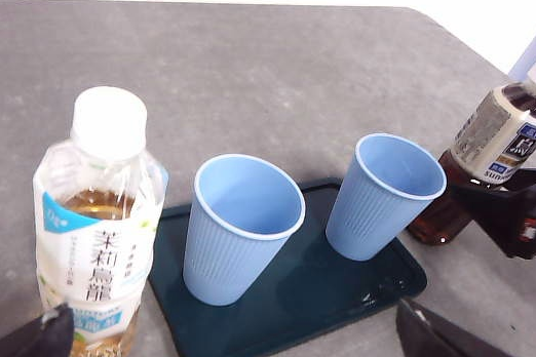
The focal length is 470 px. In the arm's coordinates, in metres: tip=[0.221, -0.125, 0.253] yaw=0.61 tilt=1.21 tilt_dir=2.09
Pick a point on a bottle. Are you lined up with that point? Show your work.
Bottle: at (98, 182)
Going straight down, the gripper lands: below the picture
Gap right in the picture ≈ -0.056 m
Gap up in the picture ≈ 0.091 m
Picture right, in the arm's axes = (cos(yaw), sin(yaw)) = (cos(0.61), sin(0.61)) = (0.820, 0.573)
Picture up, in the arm's axes = (-sin(yaw), cos(yaw)) = (-0.573, 0.820)
Move = gap right × picture right + gap up × picture up = -0.056 × (0.820, 0.573) + 0.091 × (-0.573, 0.820) = (-0.098, 0.043) m
Goal = tip + move = (0.221, -0.125) + (-0.098, 0.043) = (0.123, -0.082) m
Distance to move = √((-0.098)² + 0.043²) = 0.107 m
Lined up (within 0.02 m)? 0.107 ≥ 0.02, so no
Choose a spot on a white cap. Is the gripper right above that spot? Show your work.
White cap: at (109, 114)
Going straight down, the gripper lands: below the picture
Gap right in the picture ≈ -0.053 m
Gap up in the picture ≈ 0.102 m
Picture right, in the arm's axes = (cos(yaw), sin(yaw)) = (cos(0.61), sin(0.61)) = (0.820, 0.573)
Picture up, in the arm's axes = (-sin(yaw), cos(yaw)) = (-0.573, 0.820)
Move = gap right × picture right + gap up × picture up = -0.053 × (0.820, 0.573) + 0.102 × (-0.573, 0.820) = (-0.102, 0.053) m
Goal = tip + move = (0.221, -0.125) + (-0.102, 0.053) = (0.119, -0.072) m
Distance to move = √((-0.102)² + 0.053²) = 0.115 m
Lined up (within 0.02 m)? 0.115 ≥ 0.02, so no
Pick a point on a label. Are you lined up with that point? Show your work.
Label: at (499, 135)
Going straight down, the gripper lands: below the picture
Gap right in the picture ≈ 0.259 m
Gap up in the picture ≈ 0.282 m
Picture right, in the arm's axes = (cos(yaw), sin(yaw)) = (cos(0.61), sin(0.61)) = (0.820, 0.573)
Picture up, in the arm's axes = (-sin(yaw), cos(yaw)) = (-0.573, 0.820)
Move = gap right × picture right + gap up × picture up = 0.259 × (0.820, 0.573) + 0.282 × (-0.573, 0.820) = (0.051, 0.380) m
Goal = tip + move = (0.221, -0.125) + (0.051, 0.380) = (0.272, 0.255) m
Distance to move = √(0.051² + 0.380²) = 0.383 m
Lined up (within 0.02 m)? 0.383 ≥ 0.02, so no
